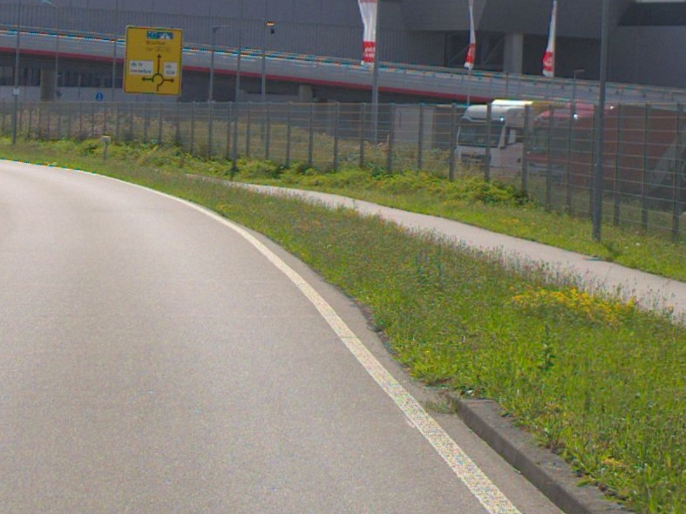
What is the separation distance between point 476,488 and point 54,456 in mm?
1923

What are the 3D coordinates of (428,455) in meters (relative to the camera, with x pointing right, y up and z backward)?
(0.39, -0.89, -13.61)

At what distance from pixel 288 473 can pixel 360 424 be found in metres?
1.96

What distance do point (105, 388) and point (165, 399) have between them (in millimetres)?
619

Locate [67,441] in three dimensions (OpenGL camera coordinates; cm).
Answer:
(-129, -86, -1395)

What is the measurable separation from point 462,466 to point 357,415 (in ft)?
7.40

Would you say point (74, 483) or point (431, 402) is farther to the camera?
point (431, 402)

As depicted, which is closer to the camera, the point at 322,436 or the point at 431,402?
the point at 322,436

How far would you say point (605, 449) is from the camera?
12.6m

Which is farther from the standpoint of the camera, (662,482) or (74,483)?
(74,483)

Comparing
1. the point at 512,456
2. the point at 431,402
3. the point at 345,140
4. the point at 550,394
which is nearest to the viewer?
the point at 512,456

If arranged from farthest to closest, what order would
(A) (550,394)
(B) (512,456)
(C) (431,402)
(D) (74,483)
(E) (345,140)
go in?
(E) (345,140)
(C) (431,402)
(A) (550,394)
(B) (512,456)
(D) (74,483)

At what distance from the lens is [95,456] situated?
43.4 feet

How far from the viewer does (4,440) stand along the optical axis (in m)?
13.9

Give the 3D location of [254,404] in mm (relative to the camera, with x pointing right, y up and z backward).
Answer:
(-468, -777, -15850)

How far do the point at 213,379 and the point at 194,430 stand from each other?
270 centimetres

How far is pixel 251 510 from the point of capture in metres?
11.5

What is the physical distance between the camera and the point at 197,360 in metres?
18.6

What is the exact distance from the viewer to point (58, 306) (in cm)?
2307

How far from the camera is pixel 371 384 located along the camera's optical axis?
56.3 ft

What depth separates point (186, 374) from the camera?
17.5m

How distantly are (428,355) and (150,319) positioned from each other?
3459 mm

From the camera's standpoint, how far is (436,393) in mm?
16613
